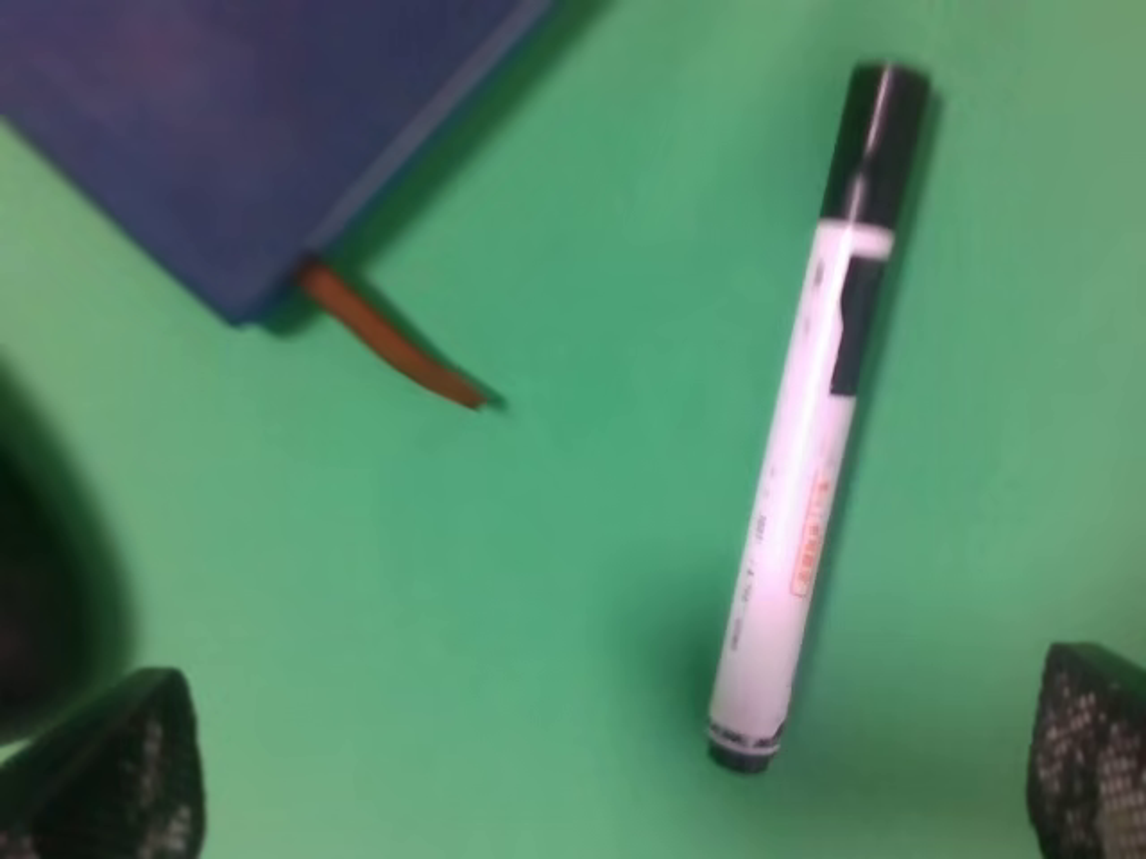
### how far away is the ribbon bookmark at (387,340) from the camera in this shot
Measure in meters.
0.222 meters

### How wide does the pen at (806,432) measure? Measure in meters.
0.015 meters

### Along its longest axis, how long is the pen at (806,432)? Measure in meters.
0.147 meters

